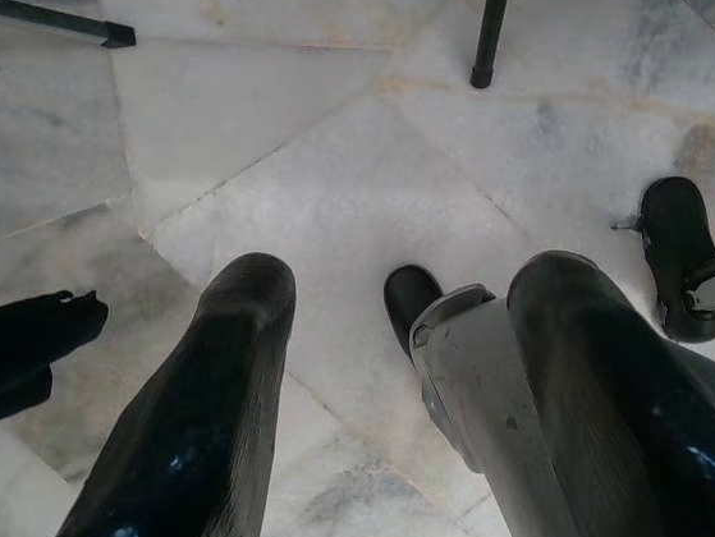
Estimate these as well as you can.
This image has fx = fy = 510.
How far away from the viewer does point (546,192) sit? The depth is 594 mm.
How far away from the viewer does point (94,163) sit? The depth is 599 mm.
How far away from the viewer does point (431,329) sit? The depth is 332 mm.
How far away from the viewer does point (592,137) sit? The depth is 587 mm.
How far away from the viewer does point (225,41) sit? The depth is 590 mm.
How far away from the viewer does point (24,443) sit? The depth is 640 mm.
